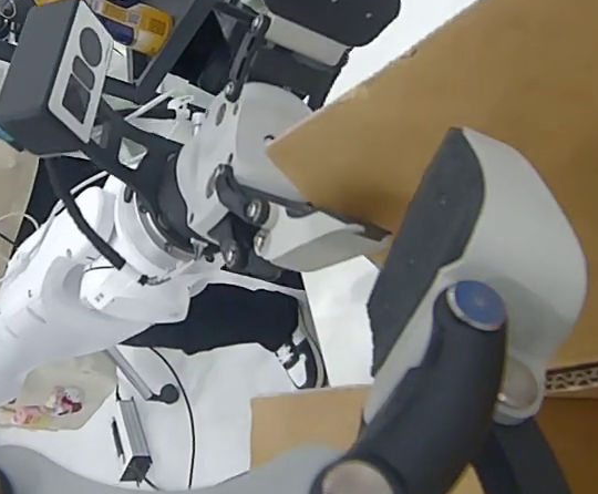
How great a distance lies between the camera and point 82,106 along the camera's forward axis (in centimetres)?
21.8

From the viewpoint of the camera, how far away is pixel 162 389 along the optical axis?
179.0 centimetres

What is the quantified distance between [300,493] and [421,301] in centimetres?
3.3

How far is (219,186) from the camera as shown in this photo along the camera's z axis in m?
0.238

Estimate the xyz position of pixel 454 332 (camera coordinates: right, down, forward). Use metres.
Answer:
(0.019, 0.011, 0.077)

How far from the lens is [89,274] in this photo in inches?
14.42

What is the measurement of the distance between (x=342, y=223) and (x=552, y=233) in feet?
0.422

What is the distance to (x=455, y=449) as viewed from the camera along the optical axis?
73 millimetres

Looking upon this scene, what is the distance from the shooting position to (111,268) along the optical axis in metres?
0.352

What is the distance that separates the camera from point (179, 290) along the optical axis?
1.211 ft

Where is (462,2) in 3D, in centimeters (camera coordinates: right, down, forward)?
(13.9, -19.5, 44.2)

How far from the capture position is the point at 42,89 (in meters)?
0.198

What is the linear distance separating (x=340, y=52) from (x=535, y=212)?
7.01 inches

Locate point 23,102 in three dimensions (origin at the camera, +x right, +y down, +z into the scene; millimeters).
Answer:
(-110, -53, 198)

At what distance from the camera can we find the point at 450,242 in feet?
0.294

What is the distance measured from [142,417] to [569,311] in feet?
6.349
